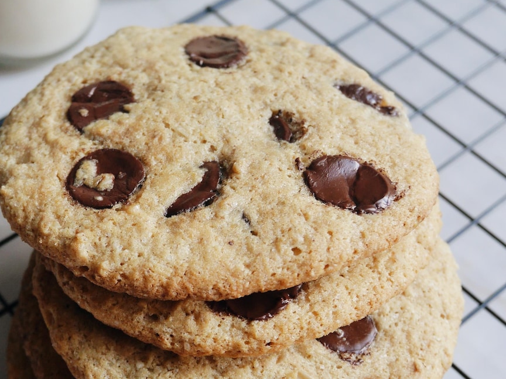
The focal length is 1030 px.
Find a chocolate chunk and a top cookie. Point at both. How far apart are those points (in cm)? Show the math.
Chocolate chunk: pixel (257, 304), depth ≈ 19.9 cm
Top cookie: pixel (208, 162), depth ≈ 20.7 cm
Offset in the image plane ≈ 2.9 cm
Depth offset = 20.7 - 19.9 = 0.8 cm
Total distance = √(offset in the image plane² + depth offset²) = √(2.9² + 0.8²) = 3.0 cm
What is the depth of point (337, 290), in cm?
20.1
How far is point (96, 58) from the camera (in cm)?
23.5
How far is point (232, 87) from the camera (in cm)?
22.2
